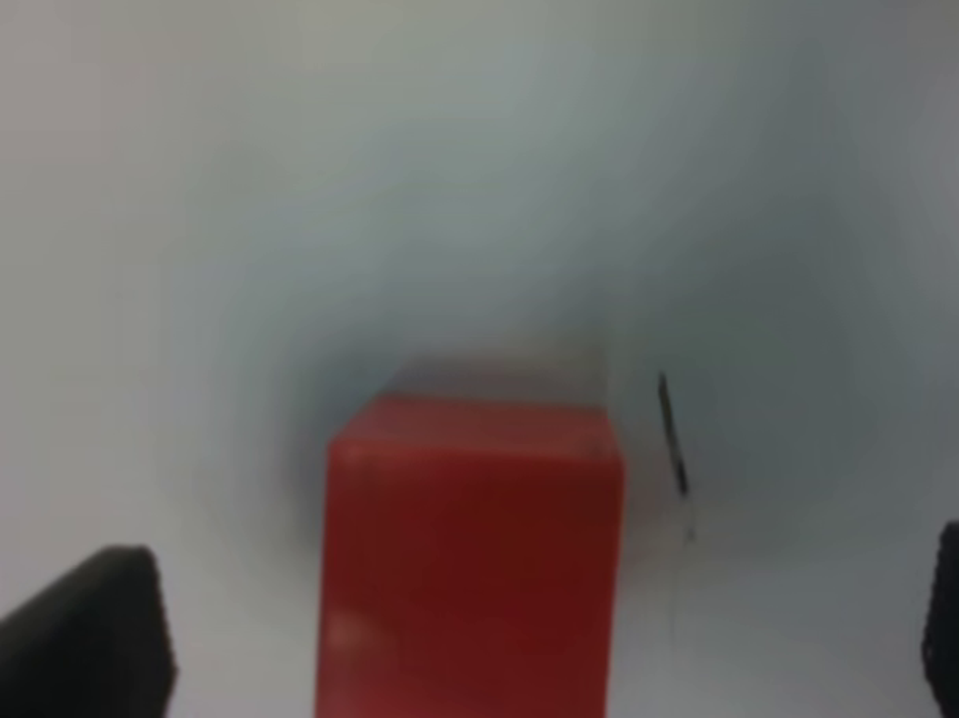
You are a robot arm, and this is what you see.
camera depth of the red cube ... 12 cm
